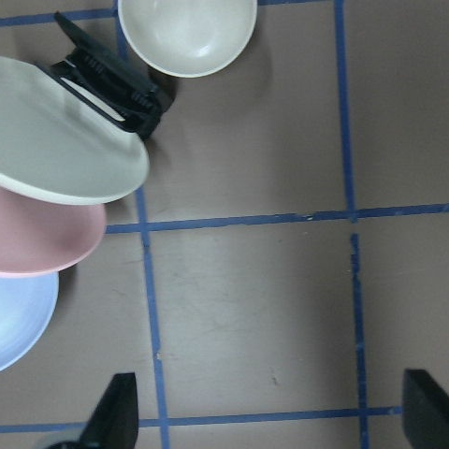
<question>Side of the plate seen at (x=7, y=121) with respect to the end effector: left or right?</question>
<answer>Left.</answer>
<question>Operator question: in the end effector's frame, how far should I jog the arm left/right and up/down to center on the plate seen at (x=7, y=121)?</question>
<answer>Left: 8.6 in, up: 4.9 in.</answer>
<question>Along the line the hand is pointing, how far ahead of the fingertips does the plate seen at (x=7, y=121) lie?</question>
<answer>9.6 in.</answer>
